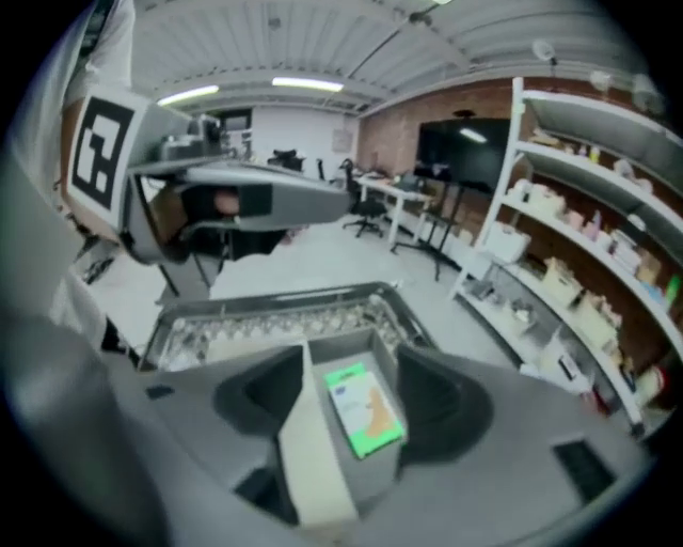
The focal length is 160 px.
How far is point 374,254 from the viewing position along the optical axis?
1.965 m

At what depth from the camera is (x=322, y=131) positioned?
3.931m

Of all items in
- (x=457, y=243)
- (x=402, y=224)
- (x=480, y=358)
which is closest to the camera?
(x=480, y=358)

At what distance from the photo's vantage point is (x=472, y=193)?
1.509m

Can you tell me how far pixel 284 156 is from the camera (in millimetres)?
2017

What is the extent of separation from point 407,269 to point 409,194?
96.7 centimetres

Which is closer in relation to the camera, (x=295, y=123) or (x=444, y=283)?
(x=444, y=283)

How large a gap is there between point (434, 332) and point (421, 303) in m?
0.300

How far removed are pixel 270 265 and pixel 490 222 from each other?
6.533ft

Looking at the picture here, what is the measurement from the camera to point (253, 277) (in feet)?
4.706

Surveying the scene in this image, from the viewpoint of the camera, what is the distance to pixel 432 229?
1.858 metres

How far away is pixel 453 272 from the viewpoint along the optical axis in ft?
5.858

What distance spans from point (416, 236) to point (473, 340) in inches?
67.14

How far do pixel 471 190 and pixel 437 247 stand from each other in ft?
3.424

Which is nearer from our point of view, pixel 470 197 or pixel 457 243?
pixel 470 197

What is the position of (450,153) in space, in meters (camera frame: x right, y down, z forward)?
(1.101, -1.188, 1.267)

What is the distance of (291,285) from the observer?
1394mm

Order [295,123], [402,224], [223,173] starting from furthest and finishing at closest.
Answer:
[295,123] → [402,224] → [223,173]

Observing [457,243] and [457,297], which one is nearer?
[457,297]

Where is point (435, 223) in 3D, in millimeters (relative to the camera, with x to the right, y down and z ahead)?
(1138, -555, 1801)

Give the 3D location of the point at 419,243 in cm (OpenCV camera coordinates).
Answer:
(120.4, -40.5, 239.9)

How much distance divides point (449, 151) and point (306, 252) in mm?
1946

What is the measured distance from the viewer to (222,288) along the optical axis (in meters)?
1.262
